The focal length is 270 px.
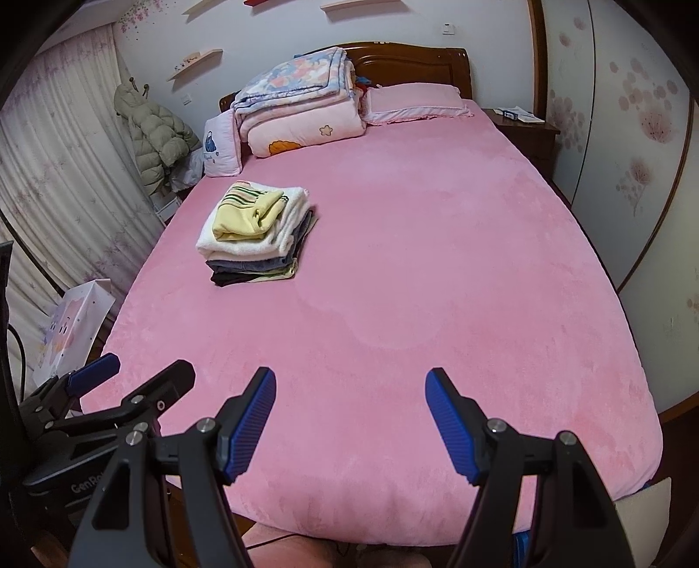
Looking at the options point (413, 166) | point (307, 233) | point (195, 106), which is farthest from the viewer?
point (195, 106)

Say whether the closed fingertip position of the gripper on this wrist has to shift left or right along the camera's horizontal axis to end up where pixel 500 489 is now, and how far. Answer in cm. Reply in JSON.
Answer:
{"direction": "right", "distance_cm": 4.2}

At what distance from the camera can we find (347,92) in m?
0.99

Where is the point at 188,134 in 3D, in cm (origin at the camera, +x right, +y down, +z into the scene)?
(-125.3, -127.7, 147.6)

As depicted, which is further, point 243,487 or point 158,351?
point 158,351

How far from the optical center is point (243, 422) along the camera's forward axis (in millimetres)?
82

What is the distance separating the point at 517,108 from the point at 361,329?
192.4cm

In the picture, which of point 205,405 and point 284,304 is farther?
point 284,304

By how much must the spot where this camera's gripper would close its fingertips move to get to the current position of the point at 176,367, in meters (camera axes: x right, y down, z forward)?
(-0.095, -0.001, -0.011)

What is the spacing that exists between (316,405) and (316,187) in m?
0.79

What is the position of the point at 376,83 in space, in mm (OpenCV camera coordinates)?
(167, -1402, 1295)

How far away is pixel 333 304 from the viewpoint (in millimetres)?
600

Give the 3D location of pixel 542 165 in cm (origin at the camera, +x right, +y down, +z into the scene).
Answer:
(133.0, -94.0, 132.2)

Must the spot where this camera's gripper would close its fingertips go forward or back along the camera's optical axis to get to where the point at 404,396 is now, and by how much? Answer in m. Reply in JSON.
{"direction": "forward", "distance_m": 0.310}

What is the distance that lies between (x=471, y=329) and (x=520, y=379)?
0.468 feet

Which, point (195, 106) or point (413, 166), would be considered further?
point (195, 106)

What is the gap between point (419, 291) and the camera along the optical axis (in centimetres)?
57.3

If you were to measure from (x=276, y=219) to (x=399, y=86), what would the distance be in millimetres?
1360

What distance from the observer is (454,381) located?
0.44 meters

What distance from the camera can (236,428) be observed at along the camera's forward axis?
78 mm

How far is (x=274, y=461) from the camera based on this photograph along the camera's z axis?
40.5 centimetres

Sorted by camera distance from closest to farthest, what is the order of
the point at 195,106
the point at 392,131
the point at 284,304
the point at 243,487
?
1. the point at 243,487
2. the point at 284,304
3. the point at 392,131
4. the point at 195,106

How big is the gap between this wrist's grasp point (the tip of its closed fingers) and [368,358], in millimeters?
379

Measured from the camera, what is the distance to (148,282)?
34.43 inches

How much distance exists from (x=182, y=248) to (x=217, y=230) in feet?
1.63

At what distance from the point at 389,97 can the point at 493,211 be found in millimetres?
1113

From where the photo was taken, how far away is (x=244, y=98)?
39.12 inches
